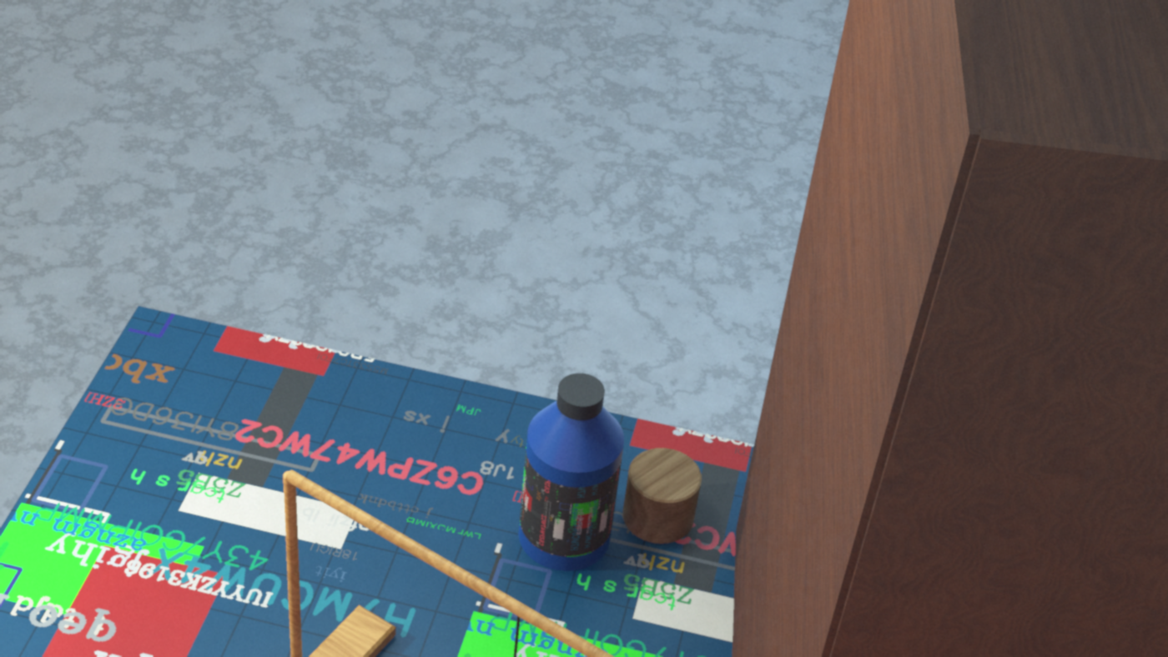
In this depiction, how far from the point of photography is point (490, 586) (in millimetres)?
955

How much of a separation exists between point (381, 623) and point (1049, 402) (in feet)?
2.004

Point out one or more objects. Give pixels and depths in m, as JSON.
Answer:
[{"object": "cylinder", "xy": [662, 495], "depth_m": 1.245}]

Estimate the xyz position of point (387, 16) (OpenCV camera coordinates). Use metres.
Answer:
(-0.346, -0.551, 3.246)

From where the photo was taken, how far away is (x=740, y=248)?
2.864 meters

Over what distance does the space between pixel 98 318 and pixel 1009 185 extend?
2.184 metres

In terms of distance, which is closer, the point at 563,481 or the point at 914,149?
the point at 914,149

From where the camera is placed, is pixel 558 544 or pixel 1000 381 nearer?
pixel 1000 381

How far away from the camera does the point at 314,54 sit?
3144 millimetres

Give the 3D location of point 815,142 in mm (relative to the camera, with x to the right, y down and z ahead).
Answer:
(387, -311, 3080)

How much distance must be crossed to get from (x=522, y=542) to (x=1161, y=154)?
2.357ft

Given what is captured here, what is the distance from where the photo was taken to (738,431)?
8.454 ft

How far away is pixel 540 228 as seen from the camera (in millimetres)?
2861

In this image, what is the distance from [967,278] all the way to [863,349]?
0.142 metres

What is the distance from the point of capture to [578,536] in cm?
122.5

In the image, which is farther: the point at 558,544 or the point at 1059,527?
the point at 558,544

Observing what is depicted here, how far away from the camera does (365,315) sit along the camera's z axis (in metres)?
2.685

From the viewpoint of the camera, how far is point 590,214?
2895 millimetres
